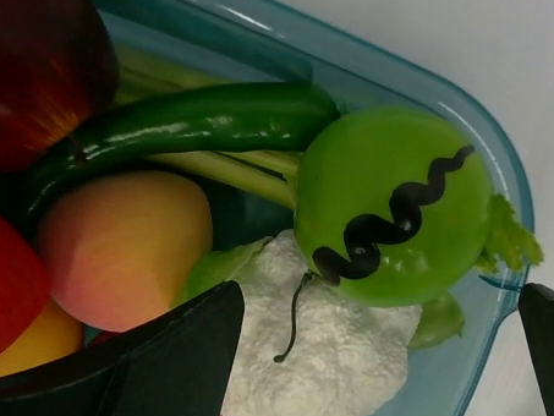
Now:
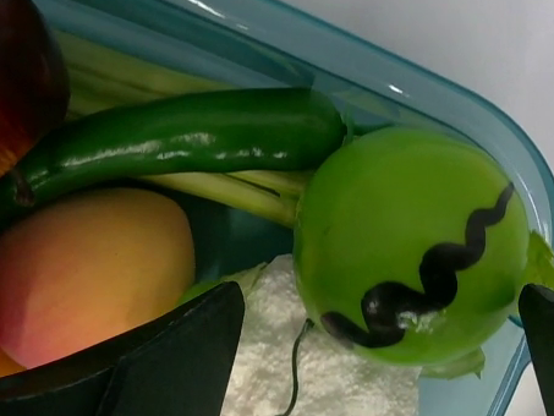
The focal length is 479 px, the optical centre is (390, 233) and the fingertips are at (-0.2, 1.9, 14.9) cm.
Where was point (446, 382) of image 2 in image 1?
[434, 348]
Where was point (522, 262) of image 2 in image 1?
[482, 211]
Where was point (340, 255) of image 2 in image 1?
[327, 196]
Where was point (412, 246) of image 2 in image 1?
[384, 185]
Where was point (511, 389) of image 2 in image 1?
[490, 342]
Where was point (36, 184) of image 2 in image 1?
[88, 155]
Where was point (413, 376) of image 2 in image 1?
[403, 338]
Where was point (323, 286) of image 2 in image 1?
[314, 226]
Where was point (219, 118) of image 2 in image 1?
[236, 103]
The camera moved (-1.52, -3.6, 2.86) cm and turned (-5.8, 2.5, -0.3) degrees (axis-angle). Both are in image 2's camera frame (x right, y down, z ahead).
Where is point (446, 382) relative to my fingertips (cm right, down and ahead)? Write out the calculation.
In image 1: (434, 348)
Lens distortion: small
Without the rotation = (434, 348) rotated by (5.8, -2.5, 0.3) degrees = (412, 298)
Disparity in y = 298 - 382 = -84 px
Pixels from centre = 298 - 233 = 65 px
Depth = (focal length · move down - pixels from centre · move ahead) / disparity = (479 · (-3.6) - 65 · 2.86) / (-84) = (-1724.4 - 185.9) / (-84) = -1910.3 / (-84) = 22.7 cm
Right of the camera = (x - centre x) · depth / focal length = (446 - 390) · 22.7 / 479 = 2.7 cm
Down from the camera = (y - centre y) · depth / focal length = (382 - 233) · 22.7 / 479 = 7.1 cm
Offset = (right, down, depth) - fingertips = (2.7, 7.1, 22.7) - (-0.2, 1.9, 14.9) = (2.9, 5.2, 7.8) cm
Is that point where the fingertips would close? no
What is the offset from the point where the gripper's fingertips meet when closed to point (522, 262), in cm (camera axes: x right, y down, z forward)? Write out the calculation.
In image 1: (482, 211)
Lens distortion: small
Without the rotation = (482, 211) rotated by (5.8, -2.5, 0.3) degrees = (462, 163)
Disparity in y = 163 - 262 = -99 px
Pixels from centre = 163 - 233 = -70 px
Depth = (focal length · move down - pixels from centre · move ahead) / disparity = (479 · (-3.6) - (-70) · 2.86) / (-99) = (-1724.4 - (-200.2)) / (-99) = -1524.2 / (-99) = 15.4 cm
Right of the camera = (x - centre x) · depth / focal length = (522 - 390) · 15.4 / 479 = 4.2 cm
Down from the camera = (y - centre y) · depth / focal length = (262 - 233) · 15.4 / 479 = 0.9 cm
Offset = (right, down, depth) - fingertips = (4.2, 0.9, 15.4) - (-0.2, 1.9, 14.9) = (4.4, -1.0, 0.5) cm
Is that point where the fingertips would close? maybe
